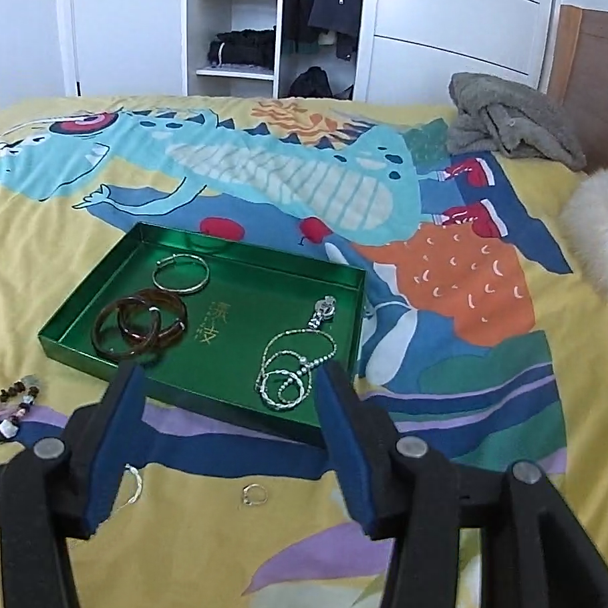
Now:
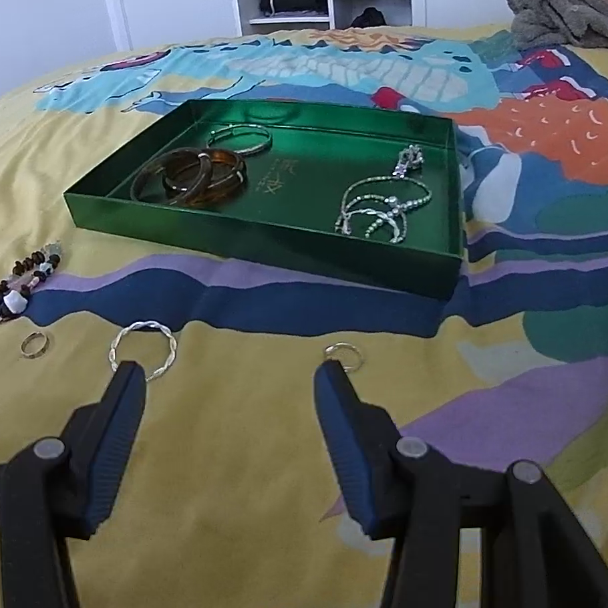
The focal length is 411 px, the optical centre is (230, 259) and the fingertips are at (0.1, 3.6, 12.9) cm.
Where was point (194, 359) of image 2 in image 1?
[154, 493]
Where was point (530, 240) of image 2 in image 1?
[408, 399]
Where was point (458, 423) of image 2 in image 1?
[327, 548]
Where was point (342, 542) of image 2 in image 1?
out of view
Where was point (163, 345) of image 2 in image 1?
[131, 481]
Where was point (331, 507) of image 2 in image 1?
[246, 588]
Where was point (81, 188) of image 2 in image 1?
[52, 330]
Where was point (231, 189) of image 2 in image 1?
[175, 336]
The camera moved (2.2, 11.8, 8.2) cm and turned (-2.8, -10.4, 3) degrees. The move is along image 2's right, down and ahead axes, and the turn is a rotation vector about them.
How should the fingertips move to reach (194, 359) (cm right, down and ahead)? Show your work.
Same point in image 1: (154, 493)
Lens distortion: too large to triangulate
Depth ≈ 21.7 cm
Right of the camera = (x - centre x) × depth / focal length = (194 - 230) × 21.7 / 411 = -1.9 cm
Down from the camera = (y - centre y) × depth / focal length = (359 - 259) × 21.7 / 411 = 5.3 cm
From the fingertips = (right, down, depth) - fingertips = (-1.9, 5.3, 21.7) - (0.1, 3.6, 12.9) = (-2.0, 1.7, 8.8) cm
Would closing now pinch that exact spot? no
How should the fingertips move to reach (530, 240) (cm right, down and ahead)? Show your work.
Same point in image 1: (408, 399)
Lens distortion: too large to triangulate
Depth ≈ 23.0 cm
Right of the camera ≈ 20.9 cm
Down from the camera ≈ -1.4 cm
From the fingertips = (right, down, depth) - fingertips = (20.9, -1.4, 23.0) - (0.1, 3.6, 12.9) = (20.8, -5.0, 10.1) cm
Would closing now pinch that exact spot? no
